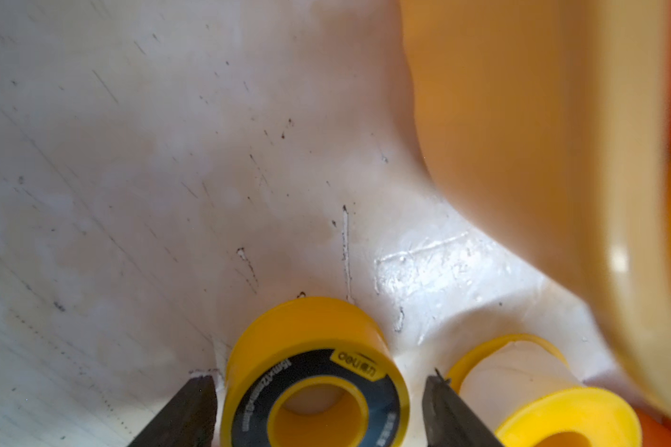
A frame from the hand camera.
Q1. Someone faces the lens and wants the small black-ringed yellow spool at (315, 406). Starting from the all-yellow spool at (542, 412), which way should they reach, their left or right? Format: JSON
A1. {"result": "right"}

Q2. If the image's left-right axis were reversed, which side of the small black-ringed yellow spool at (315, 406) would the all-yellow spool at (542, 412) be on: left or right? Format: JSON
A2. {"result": "left"}

